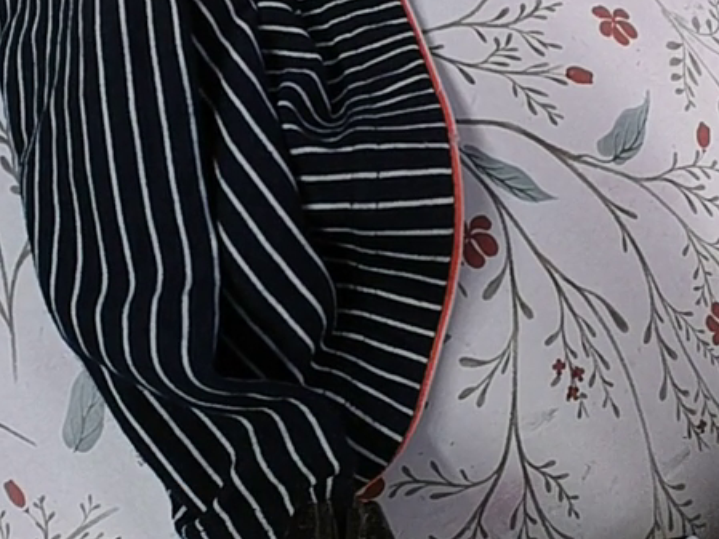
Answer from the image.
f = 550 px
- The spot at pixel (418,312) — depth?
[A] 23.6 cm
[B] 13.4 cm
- [B] 13.4 cm
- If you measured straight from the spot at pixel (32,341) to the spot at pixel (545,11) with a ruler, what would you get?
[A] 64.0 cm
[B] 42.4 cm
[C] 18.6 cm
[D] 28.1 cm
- [C] 18.6 cm
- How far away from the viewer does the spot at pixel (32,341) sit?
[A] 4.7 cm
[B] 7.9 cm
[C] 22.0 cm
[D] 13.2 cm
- [D] 13.2 cm
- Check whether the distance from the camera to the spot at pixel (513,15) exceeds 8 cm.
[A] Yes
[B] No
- [A] Yes
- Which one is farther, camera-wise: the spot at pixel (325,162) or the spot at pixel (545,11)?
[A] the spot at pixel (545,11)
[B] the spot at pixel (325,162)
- [A] the spot at pixel (545,11)
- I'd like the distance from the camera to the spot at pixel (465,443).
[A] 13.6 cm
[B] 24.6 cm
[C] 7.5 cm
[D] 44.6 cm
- [A] 13.6 cm
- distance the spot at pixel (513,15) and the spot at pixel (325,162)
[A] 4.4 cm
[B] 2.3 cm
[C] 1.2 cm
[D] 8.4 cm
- [D] 8.4 cm
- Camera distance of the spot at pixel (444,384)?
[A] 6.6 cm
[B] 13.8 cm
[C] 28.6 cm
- [B] 13.8 cm
